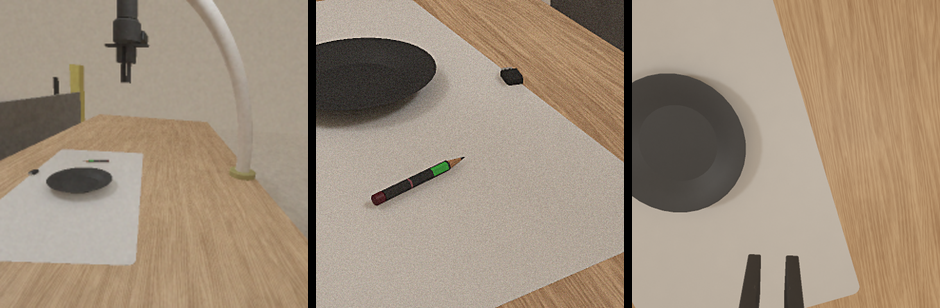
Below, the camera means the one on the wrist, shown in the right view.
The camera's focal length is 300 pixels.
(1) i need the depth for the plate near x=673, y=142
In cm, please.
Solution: 40.2 centimeters.
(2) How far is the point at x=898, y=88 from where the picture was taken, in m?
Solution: 0.399 meters.
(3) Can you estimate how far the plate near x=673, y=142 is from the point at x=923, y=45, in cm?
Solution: 35.0 centimeters.
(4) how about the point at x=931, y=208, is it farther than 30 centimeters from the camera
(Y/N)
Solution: Y.
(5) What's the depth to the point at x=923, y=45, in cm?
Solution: 38.6 centimeters.
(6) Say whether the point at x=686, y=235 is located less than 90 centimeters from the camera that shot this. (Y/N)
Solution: Y.
